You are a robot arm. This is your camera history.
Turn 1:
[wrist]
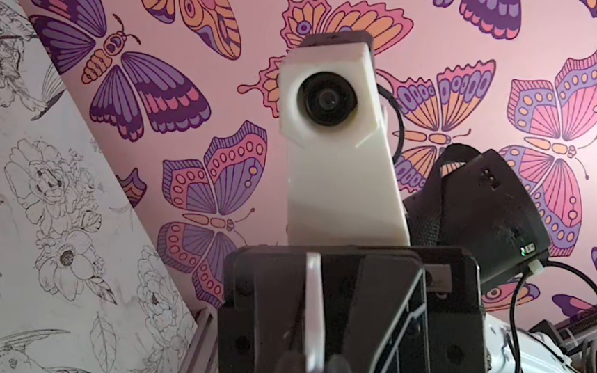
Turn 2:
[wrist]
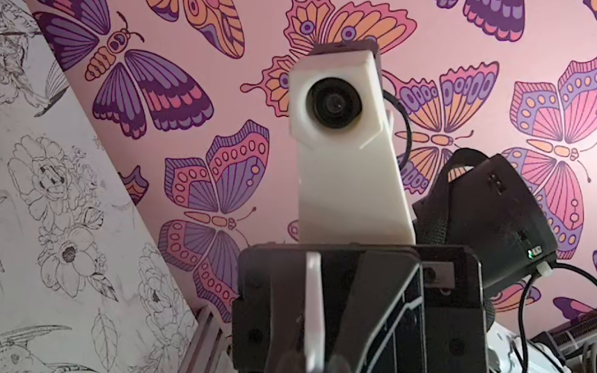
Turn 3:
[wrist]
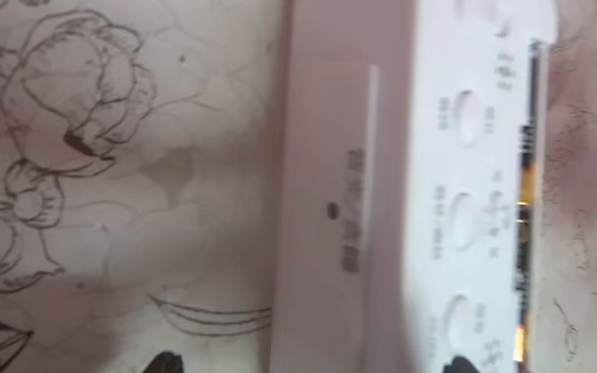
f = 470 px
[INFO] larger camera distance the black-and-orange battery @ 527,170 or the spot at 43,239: The black-and-orange battery @ 527,170
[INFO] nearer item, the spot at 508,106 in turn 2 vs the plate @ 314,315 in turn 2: The plate @ 314,315 in turn 2
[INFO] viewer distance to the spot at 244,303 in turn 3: 13.2 centimetres
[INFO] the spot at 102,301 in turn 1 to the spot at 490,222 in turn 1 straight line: 44.7 centimetres
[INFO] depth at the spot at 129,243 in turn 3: 10.9 centimetres
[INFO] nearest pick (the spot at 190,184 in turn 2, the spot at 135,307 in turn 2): The spot at 135,307 in turn 2
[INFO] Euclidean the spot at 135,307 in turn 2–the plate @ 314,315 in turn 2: 54.0 centimetres
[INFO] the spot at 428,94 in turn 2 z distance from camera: 66.3 centimetres
